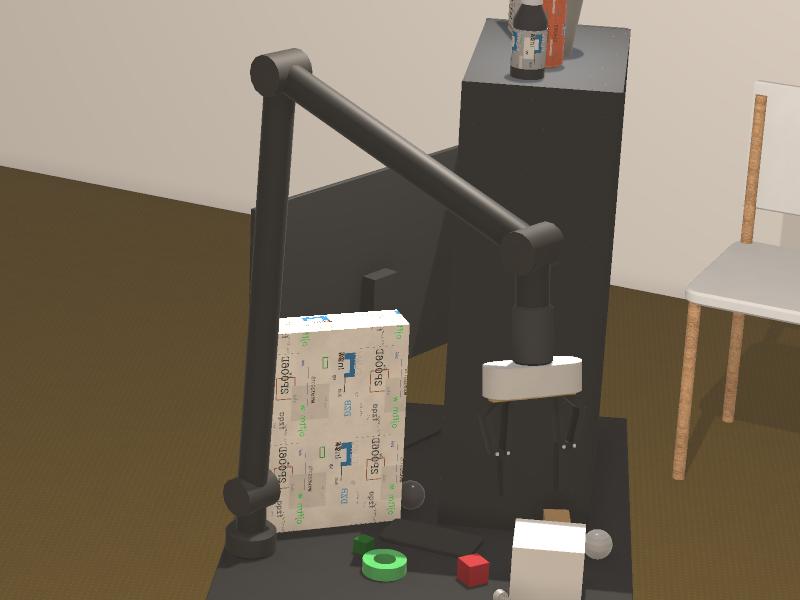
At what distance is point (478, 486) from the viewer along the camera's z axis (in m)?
3.241

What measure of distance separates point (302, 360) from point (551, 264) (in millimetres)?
544

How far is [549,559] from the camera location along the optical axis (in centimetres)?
302.5

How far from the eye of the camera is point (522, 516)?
3.249 meters

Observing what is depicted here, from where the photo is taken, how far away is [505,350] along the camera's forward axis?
316.2 centimetres

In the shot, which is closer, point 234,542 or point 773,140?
point 234,542

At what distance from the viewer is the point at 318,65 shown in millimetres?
6467

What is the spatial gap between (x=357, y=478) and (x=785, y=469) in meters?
2.147

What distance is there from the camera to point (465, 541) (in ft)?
10.505

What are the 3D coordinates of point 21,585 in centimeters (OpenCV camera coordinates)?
(-76.2, 57.5, 445.5)

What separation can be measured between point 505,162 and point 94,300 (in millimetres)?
3077

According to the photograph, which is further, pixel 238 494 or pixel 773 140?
pixel 773 140

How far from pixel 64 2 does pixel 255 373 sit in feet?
12.998

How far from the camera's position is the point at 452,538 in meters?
3.209

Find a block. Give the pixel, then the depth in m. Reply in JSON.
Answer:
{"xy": [473, 570], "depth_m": 3.081}

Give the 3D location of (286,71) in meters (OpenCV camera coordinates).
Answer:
(-0.147, -0.296, 2.865)

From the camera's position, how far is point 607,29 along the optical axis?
132.22 inches

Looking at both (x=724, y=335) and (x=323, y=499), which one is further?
(x=724, y=335)
